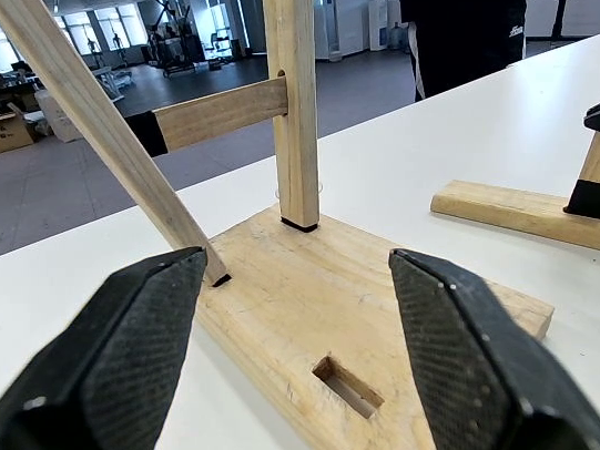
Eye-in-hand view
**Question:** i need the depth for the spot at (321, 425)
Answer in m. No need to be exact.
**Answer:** Its depth is about 0.14m.

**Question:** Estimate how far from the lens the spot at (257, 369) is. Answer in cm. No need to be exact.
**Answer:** Depth: 18cm.

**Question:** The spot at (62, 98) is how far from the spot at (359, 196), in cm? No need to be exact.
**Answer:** Roughly 28cm.

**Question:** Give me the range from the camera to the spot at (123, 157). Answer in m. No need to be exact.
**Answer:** The camera is 0.18m from the spot at (123, 157).

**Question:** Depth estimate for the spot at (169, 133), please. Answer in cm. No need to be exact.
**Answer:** I'd estimate 21cm.

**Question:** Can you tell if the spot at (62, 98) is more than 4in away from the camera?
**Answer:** yep

